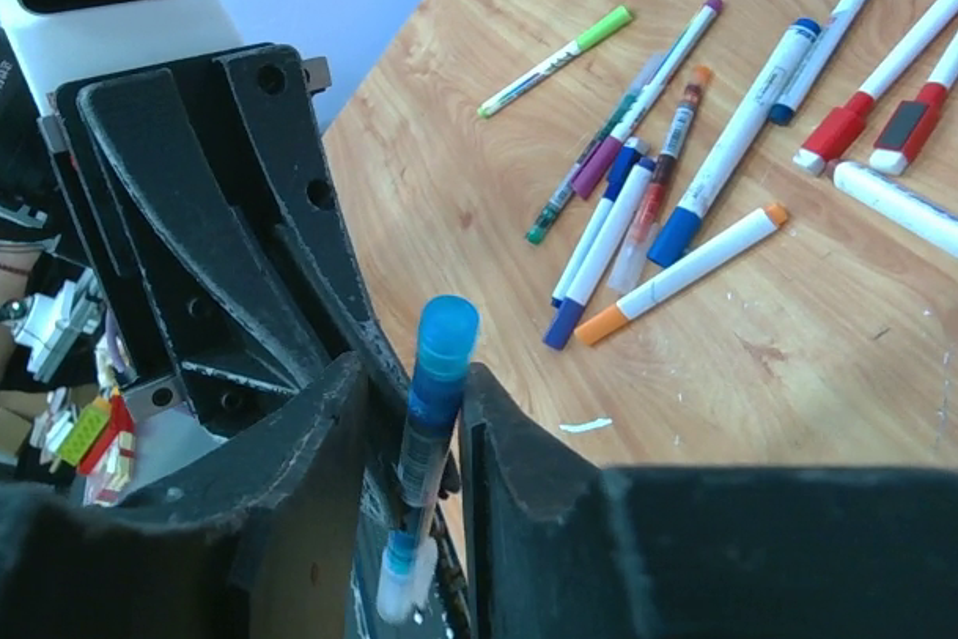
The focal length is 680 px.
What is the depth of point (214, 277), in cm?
15.7
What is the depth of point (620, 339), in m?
0.364
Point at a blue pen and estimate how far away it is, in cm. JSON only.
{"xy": [795, 88], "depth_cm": 33.2}
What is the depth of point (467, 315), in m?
0.111
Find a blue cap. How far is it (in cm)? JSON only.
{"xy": [571, 310], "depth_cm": 39.0}
